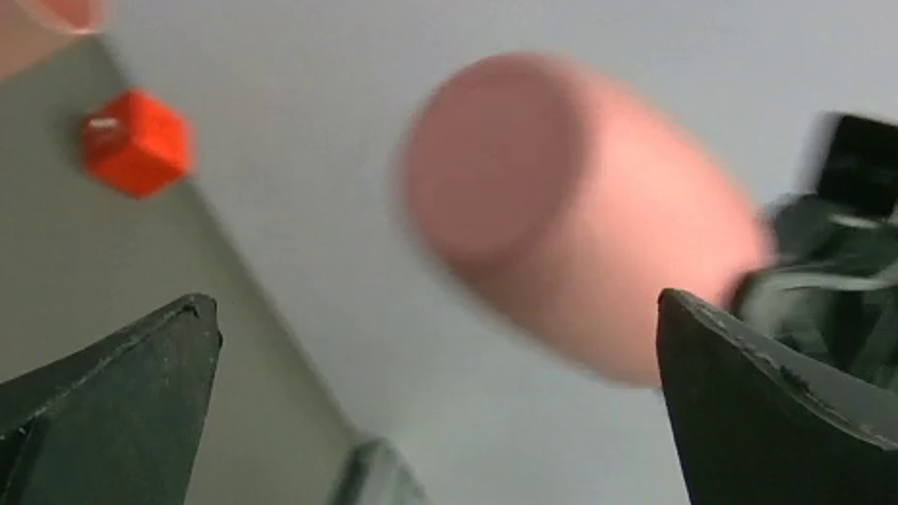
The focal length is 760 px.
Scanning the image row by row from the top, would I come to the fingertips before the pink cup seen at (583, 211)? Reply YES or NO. NO
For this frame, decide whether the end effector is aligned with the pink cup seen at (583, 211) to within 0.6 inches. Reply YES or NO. NO
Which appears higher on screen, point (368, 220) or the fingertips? Point (368, 220)
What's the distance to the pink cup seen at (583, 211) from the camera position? About 6.7 inches
